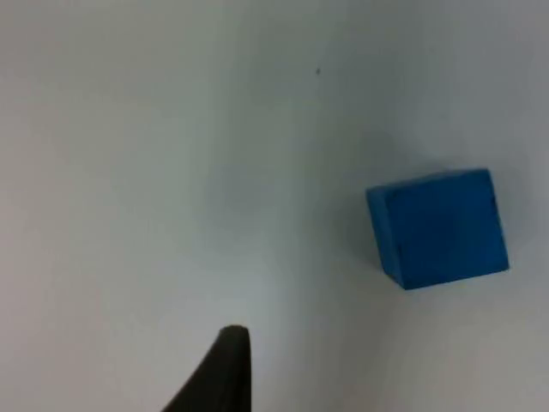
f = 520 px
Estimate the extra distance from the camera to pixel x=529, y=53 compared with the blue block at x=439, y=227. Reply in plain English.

Depth-wise, pixel x=529, y=53 exceeds the blue block at x=439, y=227 by 4.4 centimetres.

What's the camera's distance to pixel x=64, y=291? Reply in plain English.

Measured from the camera, pixel x=64, y=291 is 29.7 centimetres away.

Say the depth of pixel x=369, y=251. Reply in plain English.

The distance from the camera to pixel x=369, y=251 is 29.0 centimetres.

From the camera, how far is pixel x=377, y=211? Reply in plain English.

The z-distance from the camera to pixel x=377, y=211 is 26.4 centimetres.

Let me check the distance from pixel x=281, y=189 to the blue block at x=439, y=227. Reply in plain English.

The distance separating pixel x=281, y=189 and the blue block at x=439, y=227 is roughly 9.0 centimetres.

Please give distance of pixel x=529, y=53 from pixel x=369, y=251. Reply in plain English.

Pixel x=529, y=53 and pixel x=369, y=251 sit about 13.6 centimetres from each other.

